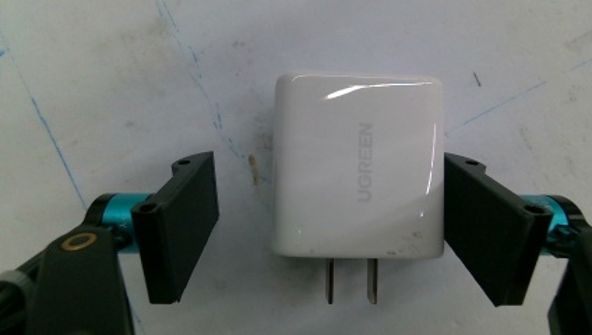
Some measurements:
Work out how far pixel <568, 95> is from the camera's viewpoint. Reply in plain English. From where the picture was taken, pixel <568, 95> is about 111 mm away.
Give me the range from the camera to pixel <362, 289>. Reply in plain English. The camera is separated from pixel <362, 289> by 103 mm.
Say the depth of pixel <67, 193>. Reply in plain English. The estimated depth of pixel <67, 193> from the camera is 101 mm.
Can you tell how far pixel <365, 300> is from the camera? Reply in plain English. The estimated depth of pixel <365, 300> from the camera is 103 mm.
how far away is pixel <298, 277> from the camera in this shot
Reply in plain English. Pixel <298, 277> is at a depth of 103 mm.
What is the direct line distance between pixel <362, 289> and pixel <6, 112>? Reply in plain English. A straight line from pixel <362, 289> to pixel <6, 112> would be 135 mm long.
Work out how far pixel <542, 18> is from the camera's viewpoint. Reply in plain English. Looking through the camera, pixel <542, 18> is about 112 mm away.
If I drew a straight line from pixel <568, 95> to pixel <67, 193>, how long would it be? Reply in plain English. As the crow flies, pixel <568, 95> to pixel <67, 193> is 181 mm.
